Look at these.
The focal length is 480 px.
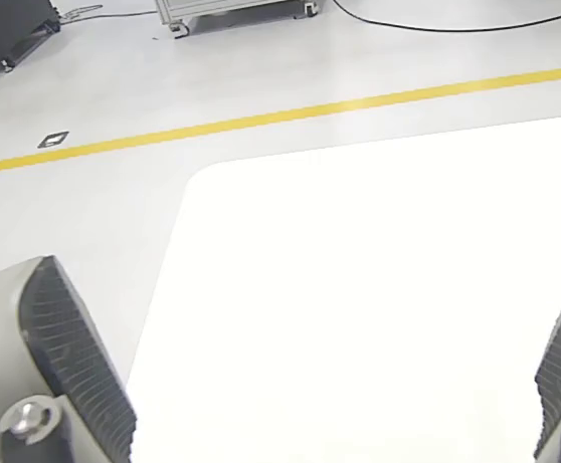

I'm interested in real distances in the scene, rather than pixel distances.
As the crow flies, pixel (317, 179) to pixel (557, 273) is 0.21m.
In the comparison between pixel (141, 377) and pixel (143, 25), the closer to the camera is pixel (141, 377).
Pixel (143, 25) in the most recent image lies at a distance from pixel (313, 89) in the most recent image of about 2.01m.
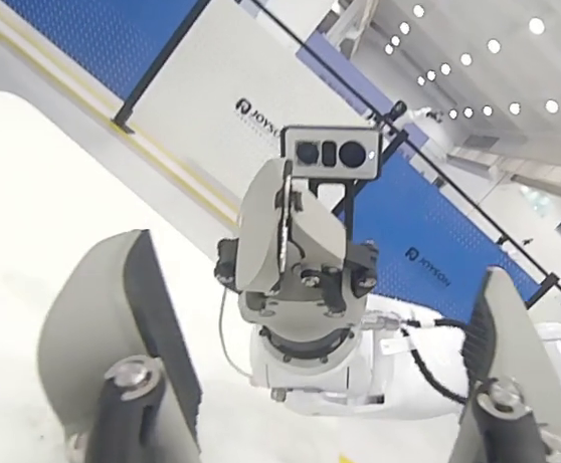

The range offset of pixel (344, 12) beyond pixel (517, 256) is 3.11m.
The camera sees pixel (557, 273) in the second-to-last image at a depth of 0.29m.
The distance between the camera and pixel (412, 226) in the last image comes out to 3.47m.
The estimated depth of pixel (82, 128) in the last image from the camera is 2.82m.
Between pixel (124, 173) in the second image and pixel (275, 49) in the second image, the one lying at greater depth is pixel (275, 49) in the second image.
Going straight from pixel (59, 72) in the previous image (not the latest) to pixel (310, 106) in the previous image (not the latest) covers 1.99m.
